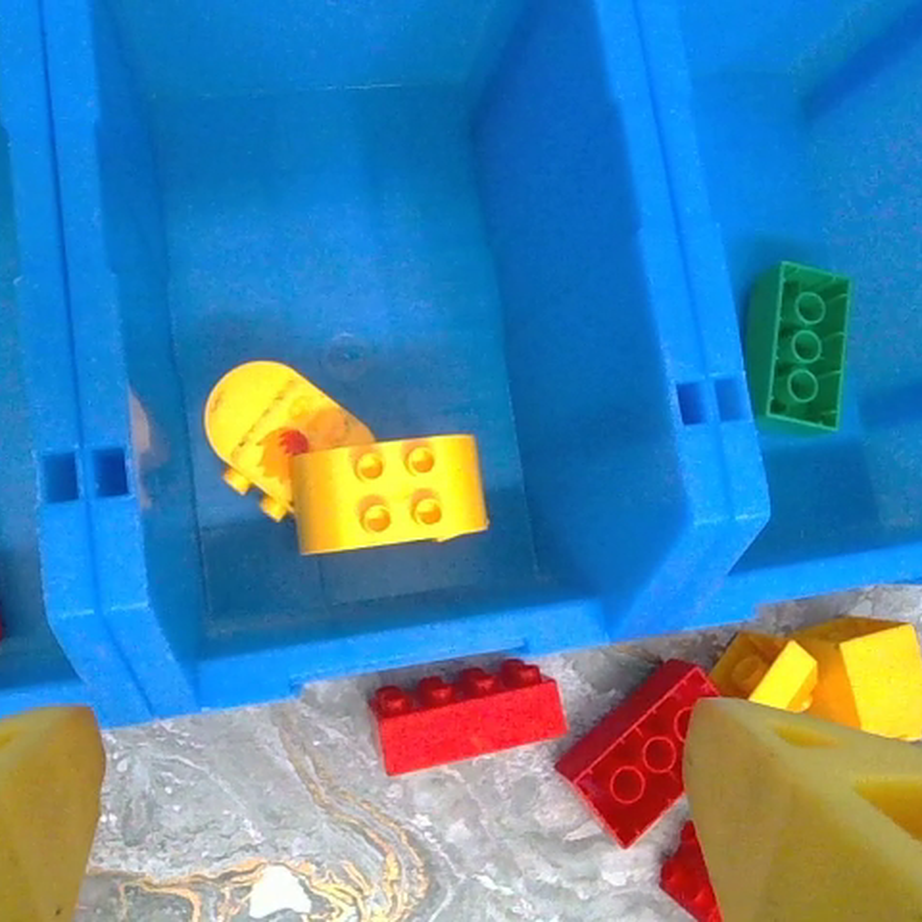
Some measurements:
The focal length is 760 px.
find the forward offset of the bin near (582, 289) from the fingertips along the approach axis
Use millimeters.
The bin near (582, 289): 162 mm.
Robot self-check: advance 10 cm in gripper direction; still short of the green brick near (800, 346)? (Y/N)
Y
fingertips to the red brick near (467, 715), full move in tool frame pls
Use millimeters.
It's 27 mm right, 115 mm down and 124 mm forward.
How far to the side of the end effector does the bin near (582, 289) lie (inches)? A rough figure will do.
My estimate is 2 in right.
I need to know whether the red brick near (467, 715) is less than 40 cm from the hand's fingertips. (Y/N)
Y
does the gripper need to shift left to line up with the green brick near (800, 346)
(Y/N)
N
